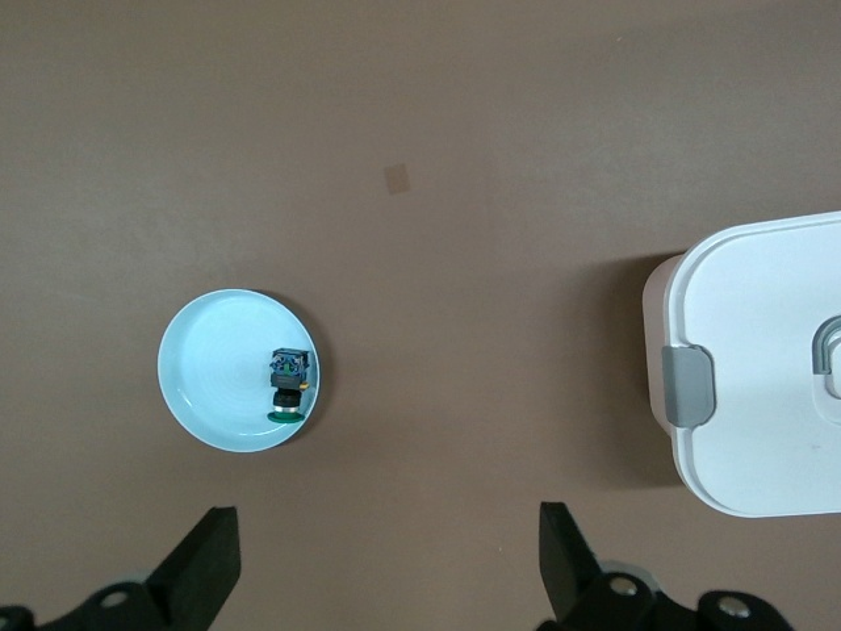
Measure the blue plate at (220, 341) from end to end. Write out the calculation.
Physical span ≈ 18.3 cm
Endpoints: (238, 289), (238, 451)
Span in pixels = 451 - 289 = 162 px
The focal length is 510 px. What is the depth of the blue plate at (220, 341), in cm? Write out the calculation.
Depth = focal length * physical span / span in pixels = 510 * 18.3 / 162 = 57.6 cm
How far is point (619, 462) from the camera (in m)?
0.56
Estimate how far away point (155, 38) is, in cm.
54.4
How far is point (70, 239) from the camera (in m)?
0.58
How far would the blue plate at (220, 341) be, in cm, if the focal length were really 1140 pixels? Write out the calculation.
Depth = focal length * physical span / span in pixels = 1140 * 18.3 / 162 = 128.8 cm
